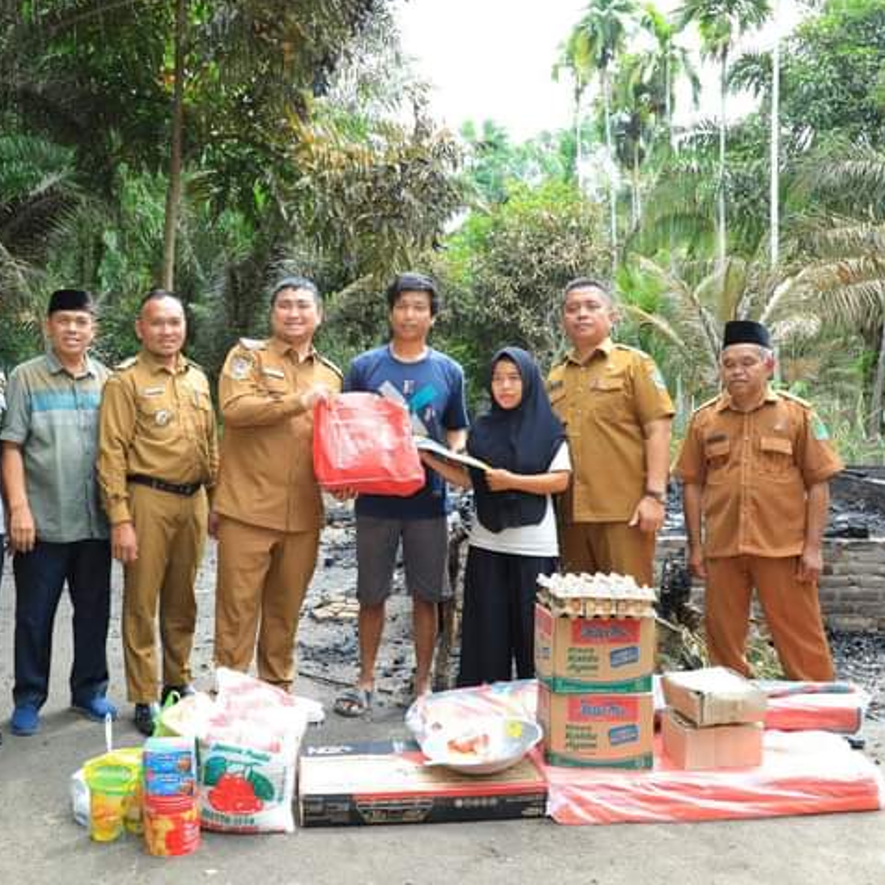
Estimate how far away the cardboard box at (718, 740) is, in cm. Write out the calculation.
Edges: (660, 738), (762, 750)
Actual size ≈ 34.6 cm
Size in the image = √((762 − 660)² + (750 − 738)²) = 103 px
Focal length ≈ 990 px
Depth = focal length × actual size / size in the image = 990 × 34.6 / 103 = 332.6 cm
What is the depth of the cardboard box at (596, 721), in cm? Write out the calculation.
Edges: (539, 720), (654, 720)
Actual size ≈ 38.8 cm
Size in the image = 654 − 539 = 115 px
Depth = focal length × actual size / size in the image = 990 × 38.8 / 115 = 334.0 cm
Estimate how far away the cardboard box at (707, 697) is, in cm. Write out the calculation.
Edges: (665, 701), (766, 694)
Actual size ≈ 33.9 cm
Size in the image = √((766 − 665)² + (701 − 694)²) = 101 px
Depth = focal length × actual size / size in the image = 990 × 33.9 / 101 = 332.3 cm
